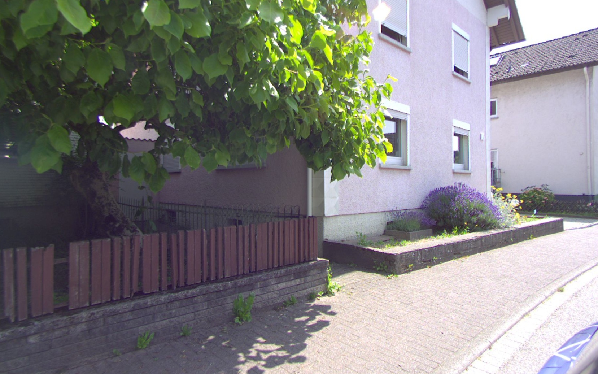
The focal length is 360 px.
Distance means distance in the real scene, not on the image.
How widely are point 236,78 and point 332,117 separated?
4.30 feet

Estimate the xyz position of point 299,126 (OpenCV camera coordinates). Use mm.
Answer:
(1, -579, 3566)

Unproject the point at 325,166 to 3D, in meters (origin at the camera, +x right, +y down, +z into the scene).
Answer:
(0.31, -0.24, 4.33)

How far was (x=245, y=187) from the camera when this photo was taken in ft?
26.0

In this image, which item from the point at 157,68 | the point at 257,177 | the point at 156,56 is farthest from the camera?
the point at 257,177

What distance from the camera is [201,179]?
30.4 ft

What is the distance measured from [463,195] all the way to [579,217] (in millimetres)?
9688

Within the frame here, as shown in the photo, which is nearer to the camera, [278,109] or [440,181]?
[278,109]

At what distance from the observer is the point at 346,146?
412 cm

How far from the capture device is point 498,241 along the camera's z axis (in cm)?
782

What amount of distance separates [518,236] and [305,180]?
5301 millimetres

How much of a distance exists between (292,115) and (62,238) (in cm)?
649

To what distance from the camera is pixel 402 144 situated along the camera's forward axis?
8.52m

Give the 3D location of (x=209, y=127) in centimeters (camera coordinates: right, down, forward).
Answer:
(-105, -67, 412)

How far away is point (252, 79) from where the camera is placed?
9.45 feet

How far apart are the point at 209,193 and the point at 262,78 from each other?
6524 millimetres

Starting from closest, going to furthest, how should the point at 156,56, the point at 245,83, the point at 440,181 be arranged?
the point at 156,56
the point at 245,83
the point at 440,181

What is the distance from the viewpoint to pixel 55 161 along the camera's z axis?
2.41 m

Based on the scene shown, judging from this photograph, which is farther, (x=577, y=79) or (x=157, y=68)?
(x=577, y=79)

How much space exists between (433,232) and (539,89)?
1510 cm

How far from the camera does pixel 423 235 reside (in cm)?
751

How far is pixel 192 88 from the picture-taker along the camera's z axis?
2.80m

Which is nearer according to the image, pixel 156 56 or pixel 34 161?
pixel 156 56
